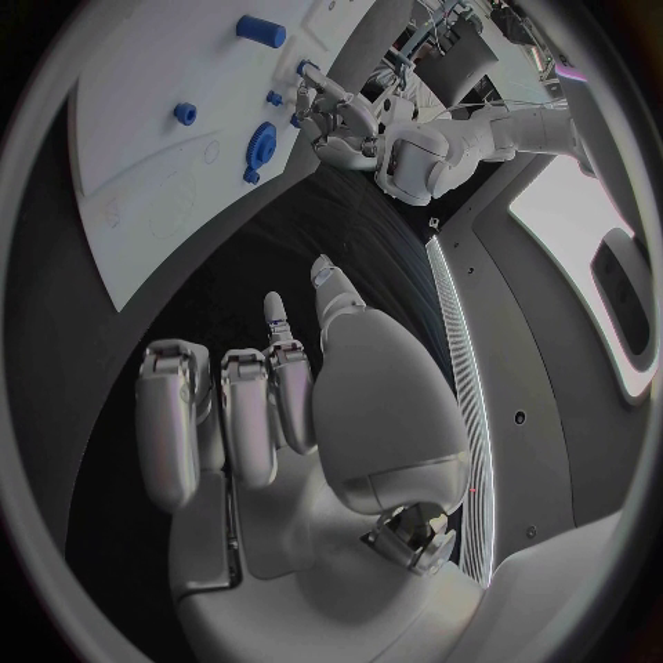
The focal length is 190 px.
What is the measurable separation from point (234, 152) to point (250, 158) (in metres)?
0.03

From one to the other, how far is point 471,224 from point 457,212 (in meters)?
0.48

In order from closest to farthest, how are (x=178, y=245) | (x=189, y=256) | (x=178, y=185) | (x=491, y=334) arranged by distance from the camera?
(x=178, y=185) < (x=178, y=245) < (x=189, y=256) < (x=491, y=334)

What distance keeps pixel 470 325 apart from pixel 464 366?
1.338 feet

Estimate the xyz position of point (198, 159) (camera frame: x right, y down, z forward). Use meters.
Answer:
(-0.130, -0.139, 0.130)

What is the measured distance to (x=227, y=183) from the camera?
203mm

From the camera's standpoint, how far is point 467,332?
1446 millimetres

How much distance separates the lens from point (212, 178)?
0.554 feet

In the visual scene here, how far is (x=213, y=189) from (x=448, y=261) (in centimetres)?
267.9

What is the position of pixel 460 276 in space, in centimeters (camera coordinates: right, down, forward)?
(159.3, -51.8, 183.0)

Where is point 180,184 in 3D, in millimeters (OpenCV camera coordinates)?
(-143, -116, 127)

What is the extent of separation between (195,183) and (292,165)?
1.193ft

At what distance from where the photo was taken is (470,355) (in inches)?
51.57

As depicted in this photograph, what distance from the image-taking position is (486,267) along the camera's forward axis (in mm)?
1567

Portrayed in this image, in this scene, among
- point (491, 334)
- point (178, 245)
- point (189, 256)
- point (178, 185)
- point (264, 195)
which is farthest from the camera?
point (491, 334)

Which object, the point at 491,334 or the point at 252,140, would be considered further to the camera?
the point at 491,334

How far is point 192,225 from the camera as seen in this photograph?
183 millimetres

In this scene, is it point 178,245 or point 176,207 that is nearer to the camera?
point 176,207

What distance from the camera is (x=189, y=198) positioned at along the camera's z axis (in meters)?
0.15

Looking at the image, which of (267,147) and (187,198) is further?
(267,147)

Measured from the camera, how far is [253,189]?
0.31 metres

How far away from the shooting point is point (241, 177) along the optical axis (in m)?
0.23

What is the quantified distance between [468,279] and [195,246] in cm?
237.3
